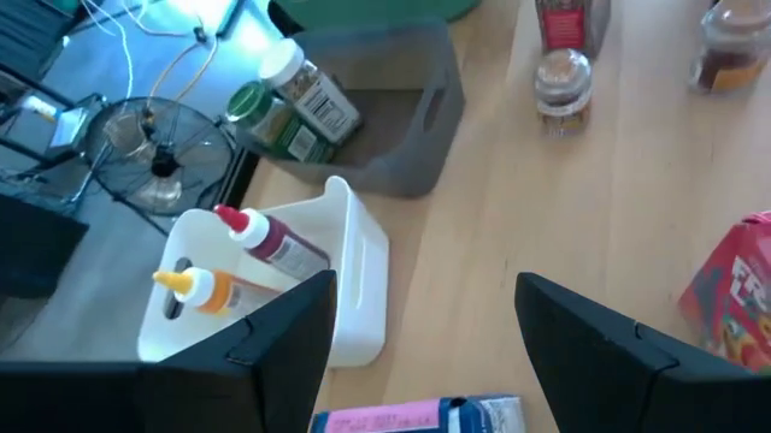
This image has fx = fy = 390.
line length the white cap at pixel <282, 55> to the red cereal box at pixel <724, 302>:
0.348 m
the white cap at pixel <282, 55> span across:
0.043 m
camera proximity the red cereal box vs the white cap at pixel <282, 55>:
The red cereal box
